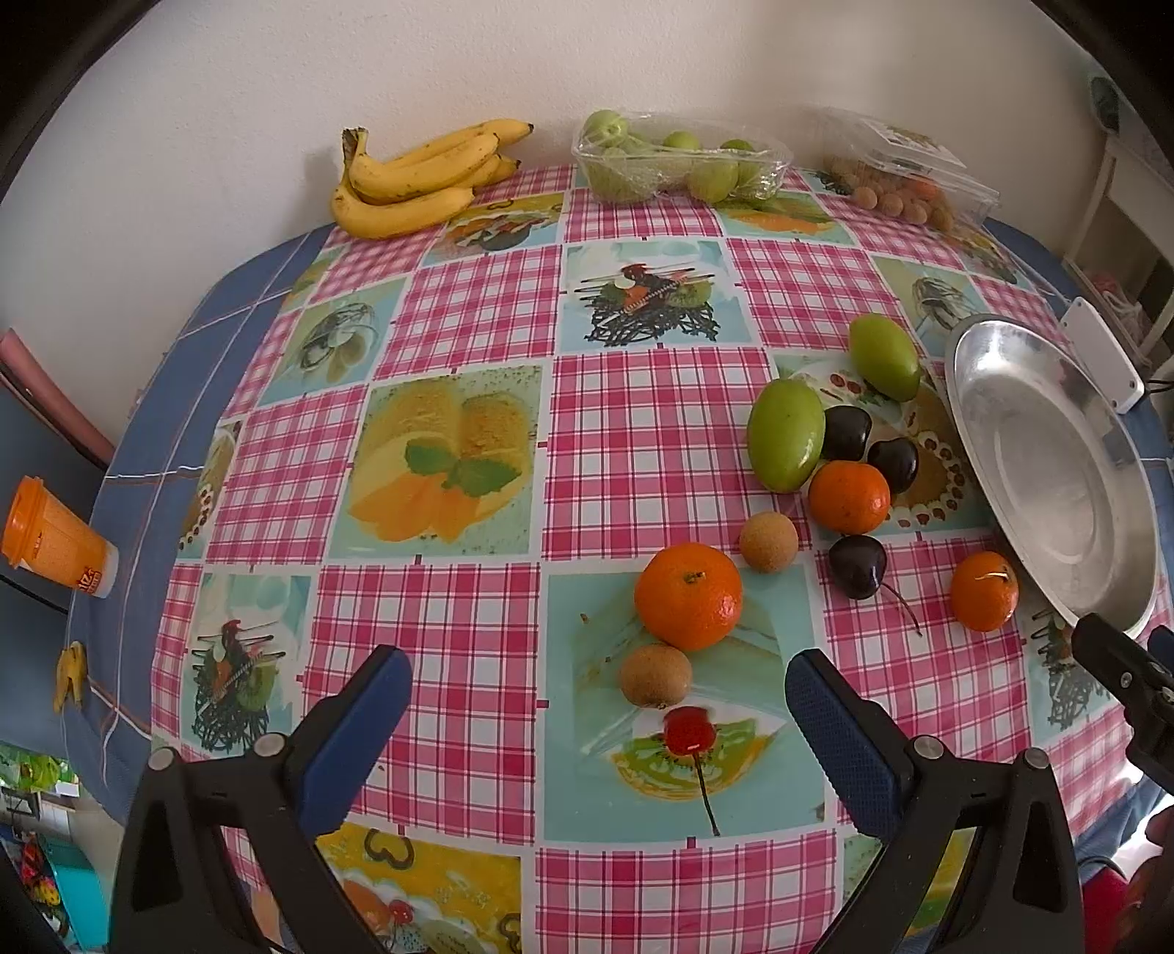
- The dark cherry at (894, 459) is the destination. Which way should the tangerine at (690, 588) be pushed: left or right?
- Right
- Based on the photo, is the tangerine too wide to grip with fingers that open to 20 mm? (yes/no)
- Yes
